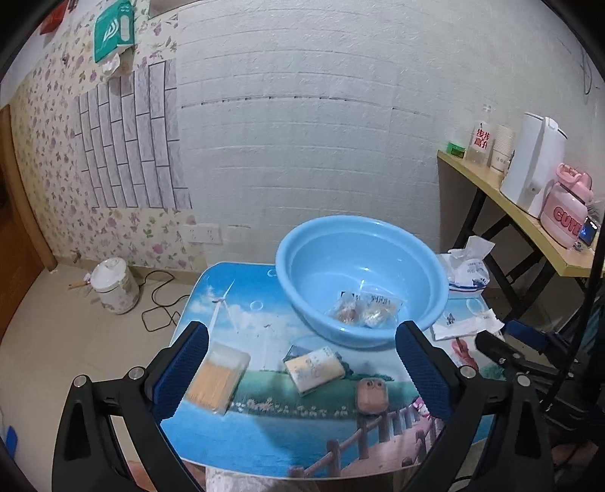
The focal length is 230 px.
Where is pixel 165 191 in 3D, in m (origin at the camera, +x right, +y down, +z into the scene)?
(-0.543, -0.257, 0.782)

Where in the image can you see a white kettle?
[533,167]

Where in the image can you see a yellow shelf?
(518, 212)

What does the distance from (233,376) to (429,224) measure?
0.863 metres

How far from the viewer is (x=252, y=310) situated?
1.174ft

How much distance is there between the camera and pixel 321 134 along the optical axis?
645mm

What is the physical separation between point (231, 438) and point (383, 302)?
279 mm

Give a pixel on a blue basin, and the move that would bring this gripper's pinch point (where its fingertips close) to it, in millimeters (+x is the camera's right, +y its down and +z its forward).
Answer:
(303, 273), offset (2, -8, 248)

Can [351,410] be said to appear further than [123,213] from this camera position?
No

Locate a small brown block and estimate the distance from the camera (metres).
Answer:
(373, 394), 0.230 metres

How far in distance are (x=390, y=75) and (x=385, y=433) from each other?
0.818 metres

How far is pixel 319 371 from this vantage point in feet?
0.851

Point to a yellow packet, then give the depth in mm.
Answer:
[314,369], 262 mm

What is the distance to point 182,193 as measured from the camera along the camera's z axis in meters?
0.789

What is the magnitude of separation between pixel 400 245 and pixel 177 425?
1.451ft

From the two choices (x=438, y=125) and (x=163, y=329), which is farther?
(x=163, y=329)

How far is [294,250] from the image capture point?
35.9cm

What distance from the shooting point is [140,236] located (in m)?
0.930

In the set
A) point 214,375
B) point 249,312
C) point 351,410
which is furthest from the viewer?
point 249,312

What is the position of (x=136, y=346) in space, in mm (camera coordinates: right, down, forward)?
(-739, 400, 790)

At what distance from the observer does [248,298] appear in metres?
0.378

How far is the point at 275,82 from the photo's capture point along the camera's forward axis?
0.540m

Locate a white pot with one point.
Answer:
[114,286]
